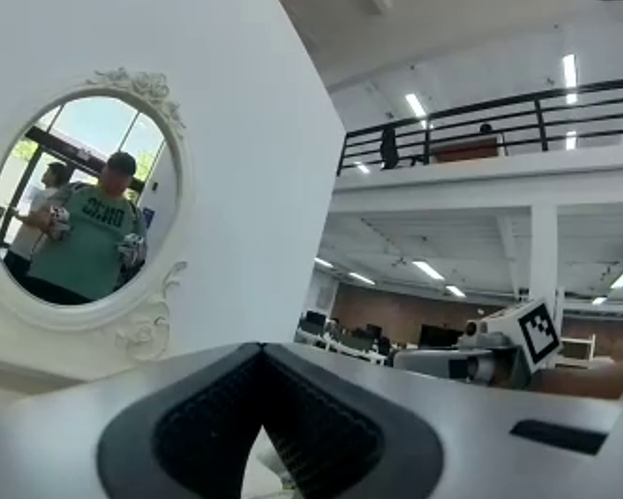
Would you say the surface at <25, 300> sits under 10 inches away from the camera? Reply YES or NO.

NO

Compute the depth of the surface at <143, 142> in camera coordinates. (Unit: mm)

652 millimeters

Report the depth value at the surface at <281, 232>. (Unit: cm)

108.0 centimeters

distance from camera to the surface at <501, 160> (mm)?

2596 millimeters

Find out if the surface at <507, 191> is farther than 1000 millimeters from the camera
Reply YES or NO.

YES

